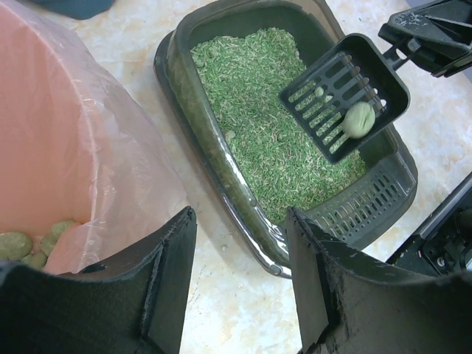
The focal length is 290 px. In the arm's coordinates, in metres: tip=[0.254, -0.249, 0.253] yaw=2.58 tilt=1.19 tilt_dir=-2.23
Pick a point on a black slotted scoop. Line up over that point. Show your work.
Black slotted scoop: pixel (352, 74)
Going straight down, the gripper lands at: (204, 246)
Offset right in the picture ≈ 0.142 m
Offset up in the picture ≈ 0.172 m
Picture right, in the arm's axes = (cos(yaw), sin(yaw)) = (cos(2.58), sin(2.58)) = (-0.846, 0.533)
Picture up, in the arm's axes = (-sin(yaw), cos(yaw)) = (-0.533, -0.846)
Move = offset right · picture right + offset up · picture up = 0.142 · (-0.846, 0.533) + 0.172 · (-0.533, -0.846) = (-0.212, -0.070) m
Target = tip + move = (0.254, -0.249) + (-0.212, -0.070) = (0.042, -0.319) m
Length of the move = √((-0.212)² + (-0.070)²) = 0.223 m
Lined up already (within 0.02 m)? 0.223 ≥ 0.02, so no
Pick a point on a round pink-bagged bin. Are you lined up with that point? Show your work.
Round pink-bagged bin: pixel (84, 158)
Going straight down, the gripper lands at: (204, 246)
Offset right in the picture ≈ -0.077 m
Offset up in the picture ≈ 0.023 m
Picture right, in the arm's axes = (cos(yaw), sin(yaw)) = (cos(2.58), sin(2.58)) = (-0.846, 0.533)
Picture up, in the arm's axes = (-sin(yaw), cos(yaw)) = (-0.533, -0.846)
Move = offset right · picture right + offset up · picture up = -0.077 · (-0.846, 0.533) + 0.023 · (-0.533, -0.846) = (0.053, -0.060) m
Target = tip + move = (0.254, -0.249) + (0.053, -0.060) = (0.307, -0.309) m
Length of the move = √(0.053² + (-0.060)²) = 0.080 m
Lined up (within 0.02 m)? 0.080 ≥ 0.02, so no
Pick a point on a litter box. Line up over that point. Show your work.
Litter box: pixel (364, 209)
Going straight down, the gripper lands at: (204, 246)
Offset right in the picture ≈ 0.189 m
Offset up in the picture ≈ 0.041 m
Picture right, in the arm's axes = (cos(yaw), sin(yaw)) = (cos(2.58), sin(2.58)) = (-0.846, 0.533)
Picture up, in the arm's axes = (-sin(yaw), cos(yaw)) = (-0.533, -0.846)
Move = offset right · picture right + offset up · picture up = 0.189 · (-0.846, 0.533) + 0.041 · (-0.533, -0.846) = (-0.182, 0.066) m
Target = tip + move = (0.254, -0.249) + (-0.182, 0.066) = (0.072, -0.183) m
Length of the move = √((-0.182)² + 0.066²) = 0.194 m
Lined up already (within 0.02 m)? 0.194 ≥ 0.02, so no
